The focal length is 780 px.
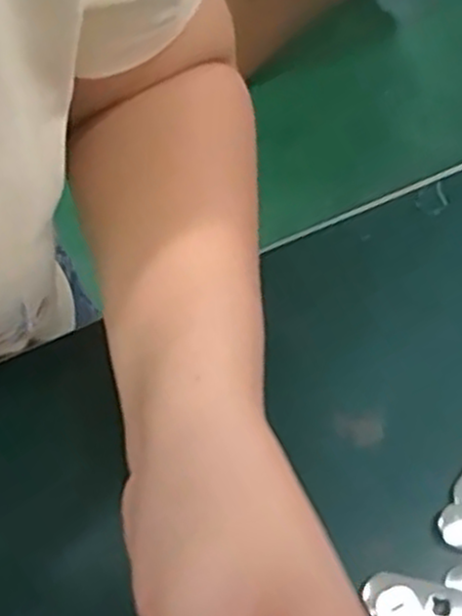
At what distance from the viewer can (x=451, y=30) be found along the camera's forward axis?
148.6cm

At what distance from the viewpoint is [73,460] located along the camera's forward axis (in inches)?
14.05

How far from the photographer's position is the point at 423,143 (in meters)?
1.45

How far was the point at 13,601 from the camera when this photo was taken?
342 mm

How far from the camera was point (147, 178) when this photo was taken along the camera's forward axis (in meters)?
0.30

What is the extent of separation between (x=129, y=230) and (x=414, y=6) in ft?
4.65

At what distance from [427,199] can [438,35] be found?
1190mm

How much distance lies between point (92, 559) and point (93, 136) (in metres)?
0.19

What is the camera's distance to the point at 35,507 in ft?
1.15

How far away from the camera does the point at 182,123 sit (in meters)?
0.31

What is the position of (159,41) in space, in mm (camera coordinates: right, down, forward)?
(-27, -97, 295)

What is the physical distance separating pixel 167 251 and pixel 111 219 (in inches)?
1.79

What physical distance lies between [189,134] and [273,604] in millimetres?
192

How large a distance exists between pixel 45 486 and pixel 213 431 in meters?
0.18

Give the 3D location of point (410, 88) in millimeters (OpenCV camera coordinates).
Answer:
(326, -398, 1494)

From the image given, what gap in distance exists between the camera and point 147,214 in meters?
0.29

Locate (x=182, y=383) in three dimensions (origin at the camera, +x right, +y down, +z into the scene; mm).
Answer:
(-14, 21, 214)

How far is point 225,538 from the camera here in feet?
0.59
